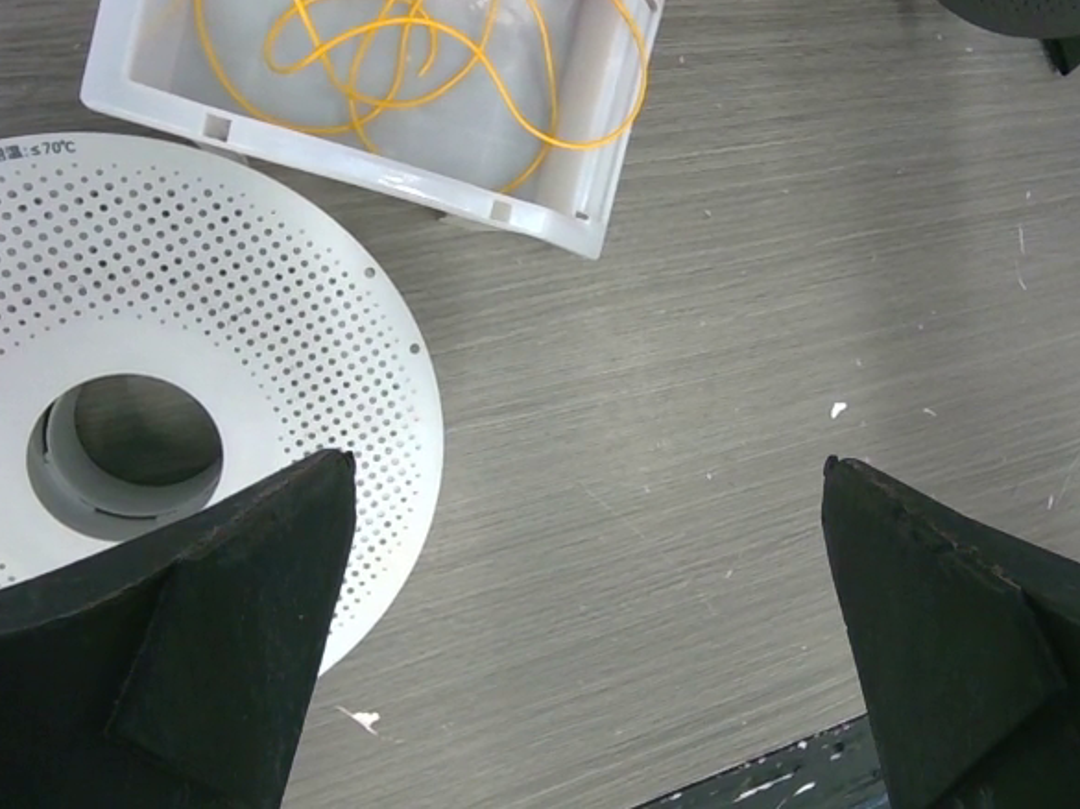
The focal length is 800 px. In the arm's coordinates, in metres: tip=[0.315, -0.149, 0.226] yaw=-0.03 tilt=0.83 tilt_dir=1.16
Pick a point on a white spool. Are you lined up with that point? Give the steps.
White spool: at (48, 263)
Going straight down, the gripper lands at: (438, 378)
Error right in the image ≈ -0.115 m
Error up in the image ≈ 0.040 m
Image right, in the arm's axes = (cos(yaw), sin(yaw)) = (cos(-0.03), sin(-0.03)) = (1.000, -0.030)
Image up, in the arm's axes = (-sin(yaw), cos(yaw)) = (0.030, 1.000)
Move = error right · image right + error up · image up = -0.115 · (1.000, -0.030) + 0.040 · (0.030, 1.000) = (-0.114, 0.043) m
New position = tip + move = (0.315, -0.149) + (-0.114, 0.043) = (0.201, -0.106) m
Length of the move = √((-0.114)² + 0.043²) = 0.122 m
Lined up (within 0.02 m)? 0.122 ≥ 0.02, so no
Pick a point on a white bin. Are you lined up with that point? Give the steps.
White bin: at (455, 148)
Going straight down, the gripper lands at: (438, 378)
Error right in the image ≈ 0.020 m
Error up in the image ≈ 0.090 m
Image right, in the arm's axes = (cos(yaw), sin(yaw)) = (cos(-0.03), sin(-0.03)) = (1.000, -0.030)
Image up, in the arm's axes = (-sin(yaw), cos(yaw)) = (0.030, 1.000)
Move = error right · image right + error up · image up = 0.020 · (1.000, -0.030) + 0.090 · (0.030, 1.000) = (0.023, 0.089) m
New position = tip + move = (0.315, -0.149) + (0.023, 0.089) = (0.338, -0.060) m
Length of the move = √(0.023² + 0.089²) = 0.092 m
Lined up (within 0.02 m)? 0.092 ≥ 0.02, so no
